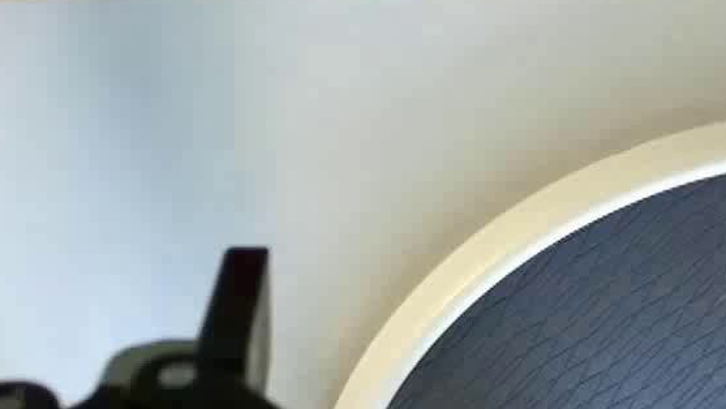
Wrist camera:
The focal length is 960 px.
* **camera range to the surface at (114,138) (millimeters):** 411
* **camera depth of the surface at (353,61) (millimeters):** 406
* **camera range to the surface at (717,110) (millimeters):** 425
* **true distance the surface at (114,138) to the surface at (78,94) (millimeters):** 24
